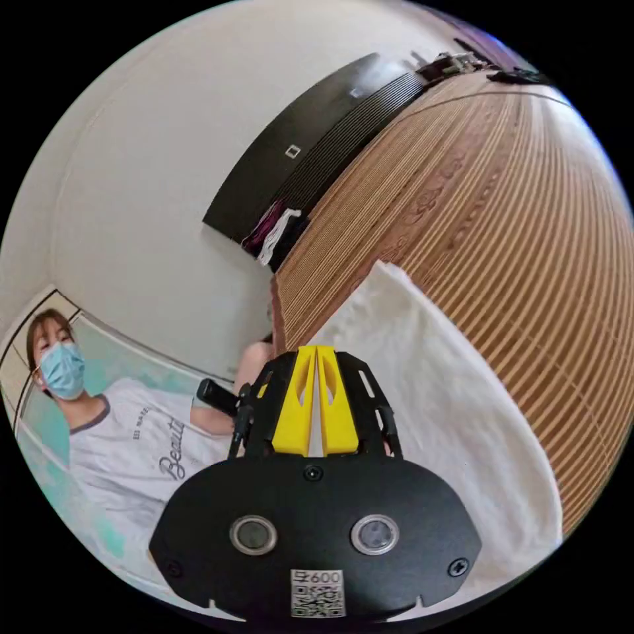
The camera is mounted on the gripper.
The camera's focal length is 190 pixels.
Can you tell how far the surface at (321, 209) is from the camera? Tell me briefly.
The range from the camera to the surface at (321, 209) is 35.9 inches.
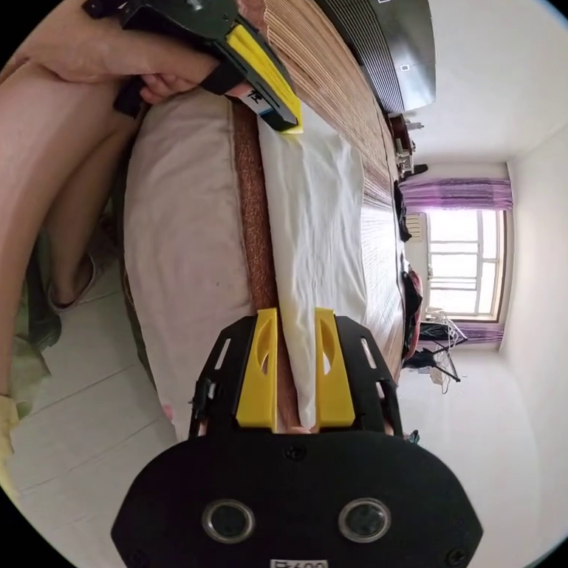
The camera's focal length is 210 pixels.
Can you tell how far the surface at (200, 298) is from the camera? Tell me briefly.
The range from the camera to the surface at (200, 298) is 8.7 inches.
